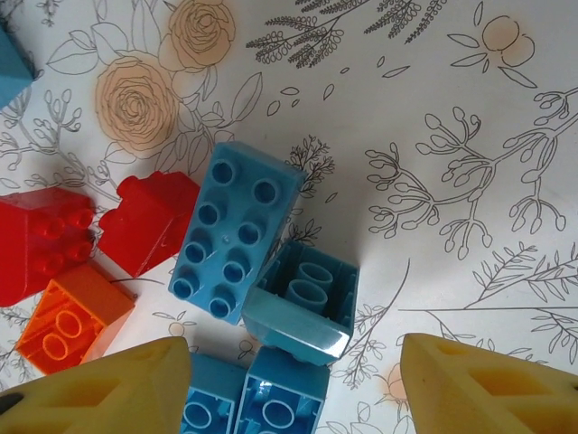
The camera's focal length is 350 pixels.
Distance of point (154,310) from the lens (m)? Format: JSON
=> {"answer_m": 0.168}
What is the distance between the camera and point (335,171) (m)? Format: JSON
=> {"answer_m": 0.134}
distance camera point (282,365)
I need it in m. Format: JSON
=> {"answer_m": 0.141}
